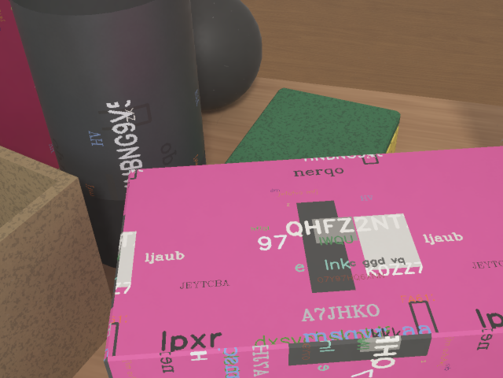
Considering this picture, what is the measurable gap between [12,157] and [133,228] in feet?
0.177

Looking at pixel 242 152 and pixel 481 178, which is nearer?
pixel 481 178

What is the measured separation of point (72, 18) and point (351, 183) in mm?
98

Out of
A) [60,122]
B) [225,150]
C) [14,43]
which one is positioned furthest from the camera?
[225,150]

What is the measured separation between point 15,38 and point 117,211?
0.092m

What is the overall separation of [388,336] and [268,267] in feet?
0.119

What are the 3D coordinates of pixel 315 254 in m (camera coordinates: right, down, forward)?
(0.017, 0.018, 0.168)

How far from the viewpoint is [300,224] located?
17.7cm

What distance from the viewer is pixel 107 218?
0.244 m

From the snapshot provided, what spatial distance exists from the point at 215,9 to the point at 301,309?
0.646ft

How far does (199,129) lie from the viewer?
0.800ft

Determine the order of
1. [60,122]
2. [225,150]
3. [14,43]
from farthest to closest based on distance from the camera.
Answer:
[225,150] > [14,43] > [60,122]

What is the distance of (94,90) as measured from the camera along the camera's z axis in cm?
20.4

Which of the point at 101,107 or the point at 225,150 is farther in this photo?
the point at 225,150

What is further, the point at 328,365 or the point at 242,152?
the point at 242,152

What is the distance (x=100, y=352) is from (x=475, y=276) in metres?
0.140

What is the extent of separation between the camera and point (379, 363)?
15.3 centimetres

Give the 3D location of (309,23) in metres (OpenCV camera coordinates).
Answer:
(0.192, -0.549, 2.055)

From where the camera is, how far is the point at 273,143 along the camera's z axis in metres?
0.283

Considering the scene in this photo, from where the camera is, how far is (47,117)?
0.738 feet

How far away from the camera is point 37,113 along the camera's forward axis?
29.1cm

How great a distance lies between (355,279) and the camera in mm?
161

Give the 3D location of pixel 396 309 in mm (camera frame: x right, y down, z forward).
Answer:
(36, 30, 153)
